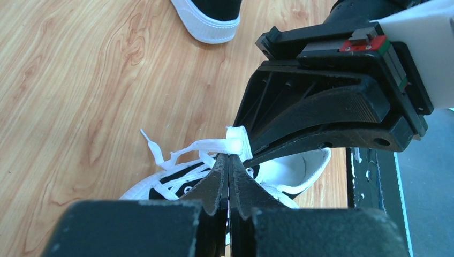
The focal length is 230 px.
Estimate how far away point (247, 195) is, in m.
0.08
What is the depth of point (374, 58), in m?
0.09
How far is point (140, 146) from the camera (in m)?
0.26
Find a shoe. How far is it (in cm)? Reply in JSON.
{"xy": [209, 16], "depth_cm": 30.1}
